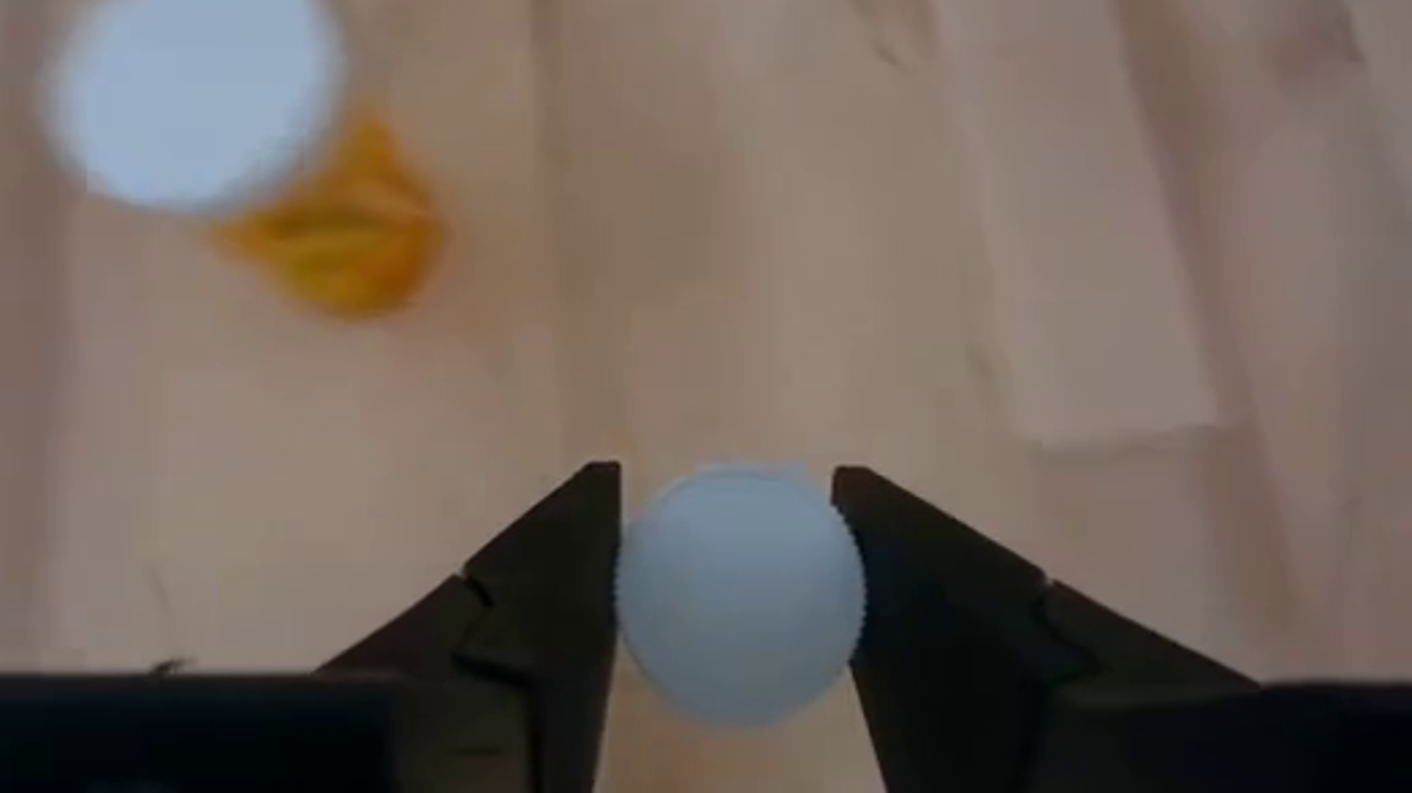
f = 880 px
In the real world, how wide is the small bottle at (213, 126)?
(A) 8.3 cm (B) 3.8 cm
B
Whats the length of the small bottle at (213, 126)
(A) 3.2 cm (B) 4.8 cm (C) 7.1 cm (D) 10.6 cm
C
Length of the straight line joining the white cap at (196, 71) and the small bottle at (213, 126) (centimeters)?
1.0 cm
